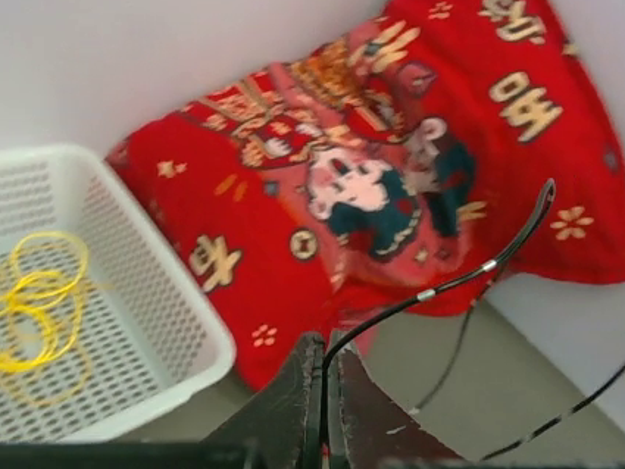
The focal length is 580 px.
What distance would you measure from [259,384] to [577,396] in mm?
432

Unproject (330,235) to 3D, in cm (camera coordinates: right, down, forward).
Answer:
(1.9, 0.2, 62.7)

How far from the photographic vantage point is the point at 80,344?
1.922 ft

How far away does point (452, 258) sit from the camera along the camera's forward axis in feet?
2.456

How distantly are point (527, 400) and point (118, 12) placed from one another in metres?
0.649

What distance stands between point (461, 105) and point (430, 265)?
0.659 ft

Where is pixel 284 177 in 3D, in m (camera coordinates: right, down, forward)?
(-0.030, -0.062, 0.635)

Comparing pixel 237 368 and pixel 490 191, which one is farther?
pixel 490 191

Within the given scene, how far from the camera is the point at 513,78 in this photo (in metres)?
0.650

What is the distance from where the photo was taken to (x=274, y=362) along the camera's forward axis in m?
0.590

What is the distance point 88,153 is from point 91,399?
0.899ft

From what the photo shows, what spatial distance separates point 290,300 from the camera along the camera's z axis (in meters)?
0.597

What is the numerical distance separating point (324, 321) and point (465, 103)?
0.971 feet

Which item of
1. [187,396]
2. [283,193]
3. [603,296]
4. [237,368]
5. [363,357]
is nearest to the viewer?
[187,396]

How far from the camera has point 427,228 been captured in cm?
71.8

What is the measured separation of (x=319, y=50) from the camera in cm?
81.7

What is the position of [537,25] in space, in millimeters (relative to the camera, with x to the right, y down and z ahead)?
(260, -241, 673)

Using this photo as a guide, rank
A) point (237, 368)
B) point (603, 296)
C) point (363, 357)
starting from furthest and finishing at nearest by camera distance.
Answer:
point (603, 296)
point (363, 357)
point (237, 368)

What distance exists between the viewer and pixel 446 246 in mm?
742

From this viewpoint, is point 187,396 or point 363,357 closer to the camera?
point 187,396

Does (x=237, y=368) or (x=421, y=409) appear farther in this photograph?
(x=421, y=409)

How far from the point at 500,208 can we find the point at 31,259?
551mm

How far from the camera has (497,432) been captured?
0.647 m
